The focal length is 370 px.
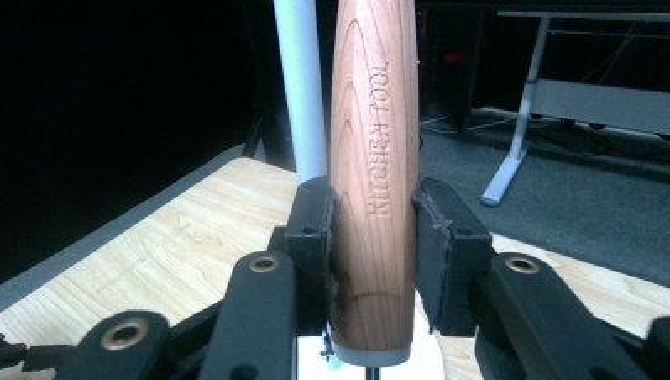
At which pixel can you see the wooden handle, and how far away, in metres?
[375,184], 0.093 metres

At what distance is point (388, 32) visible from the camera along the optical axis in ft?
0.306

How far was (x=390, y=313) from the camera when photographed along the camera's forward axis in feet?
0.304

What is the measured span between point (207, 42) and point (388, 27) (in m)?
1.558

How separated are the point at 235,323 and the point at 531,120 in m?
2.198

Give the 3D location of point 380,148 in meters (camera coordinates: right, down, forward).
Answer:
(0.012, -0.011, 0.093)

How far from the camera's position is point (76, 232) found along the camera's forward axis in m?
1.275

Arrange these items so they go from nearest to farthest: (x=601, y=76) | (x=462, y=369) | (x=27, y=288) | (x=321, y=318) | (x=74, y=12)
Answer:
1. (x=321, y=318)
2. (x=462, y=369)
3. (x=74, y=12)
4. (x=27, y=288)
5. (x=601, y=76)

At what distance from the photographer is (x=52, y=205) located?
118.3cm

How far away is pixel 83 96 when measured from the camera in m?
1.151

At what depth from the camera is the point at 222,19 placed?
148.3 cm

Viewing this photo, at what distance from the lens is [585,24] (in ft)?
4.828

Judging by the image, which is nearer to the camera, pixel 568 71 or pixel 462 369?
pixel 462 369

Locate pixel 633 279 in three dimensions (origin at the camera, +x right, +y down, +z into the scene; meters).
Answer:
(0.344, 0.103, 0.416)

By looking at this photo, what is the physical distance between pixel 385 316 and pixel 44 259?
1.522m

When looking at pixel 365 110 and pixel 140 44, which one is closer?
pixel 365 110

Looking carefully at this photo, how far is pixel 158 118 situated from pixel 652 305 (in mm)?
1473

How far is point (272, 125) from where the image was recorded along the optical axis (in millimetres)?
1561
